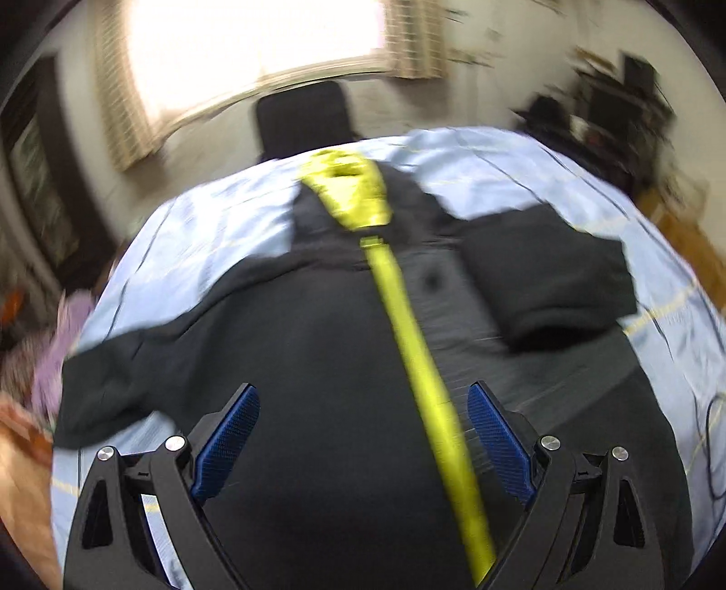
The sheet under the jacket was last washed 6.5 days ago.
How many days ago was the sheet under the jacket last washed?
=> It was last washed 6.5 days ago.
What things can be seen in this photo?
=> There is a black jacket with a yellow-green strip, a pale blue sheet, a dark chair back, a bright window with curtains, and two gripper fingers with blue pads.
I want the one farther from the camera, the surface at x=333, y=351 or the surface at x=495, y=189.
=> the surface at x=495, y=189
Which is more close to camera, the black jacket @ x=318, y=363 or the surface at x=357, y=124?
=> the black jacket @ x=318, y=363
How far away does the yellow-green zipper strip @ x=409, y=327 sit from the point where this was shot? No need to be exact.
=> 21 cm
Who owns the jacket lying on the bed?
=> I can't tell from the photo who owns the jacket.
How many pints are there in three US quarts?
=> There are 6 US pints in three US quarts.
What's the camera's distance to the pale blue bedsheet @ x=204, y=218? No need to be exact.
=> 41 cm
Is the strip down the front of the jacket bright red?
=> No, the strip down the front of the jacket is yellow-green.
